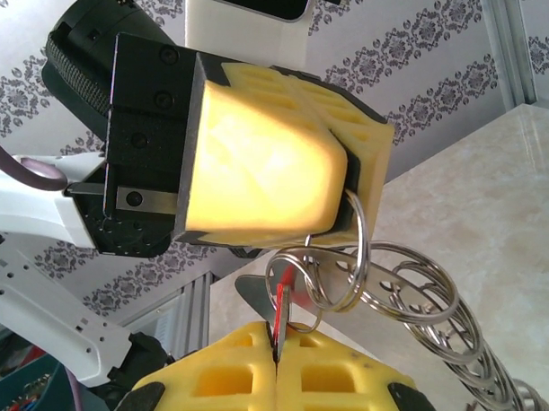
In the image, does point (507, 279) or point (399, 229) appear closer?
point (507, 279)

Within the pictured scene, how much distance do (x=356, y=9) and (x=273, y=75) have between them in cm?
58.8

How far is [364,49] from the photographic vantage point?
628mm

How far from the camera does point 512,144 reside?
0.584m

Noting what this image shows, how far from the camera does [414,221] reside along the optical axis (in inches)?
22.29

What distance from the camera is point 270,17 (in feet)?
0.425

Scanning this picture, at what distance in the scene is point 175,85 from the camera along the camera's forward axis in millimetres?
125

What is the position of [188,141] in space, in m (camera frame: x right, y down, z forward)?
(-0.024, -0.018, 0.099)

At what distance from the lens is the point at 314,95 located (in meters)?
0.101

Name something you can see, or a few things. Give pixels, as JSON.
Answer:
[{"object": "keys", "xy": [281, 302]}, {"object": "keyring", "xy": [464, 353]}]

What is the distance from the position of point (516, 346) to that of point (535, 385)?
4.0 centimetres

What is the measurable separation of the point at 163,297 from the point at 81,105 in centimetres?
65.9

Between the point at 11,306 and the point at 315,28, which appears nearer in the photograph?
the point at 11,306

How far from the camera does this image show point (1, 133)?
60.9 cm

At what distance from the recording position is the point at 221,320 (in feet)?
2.052

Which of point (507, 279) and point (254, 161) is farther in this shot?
point (507, 279)

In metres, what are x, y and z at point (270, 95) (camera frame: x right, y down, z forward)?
(-0.001, -0.026, 0.084)

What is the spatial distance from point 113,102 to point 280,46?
65 millimetres
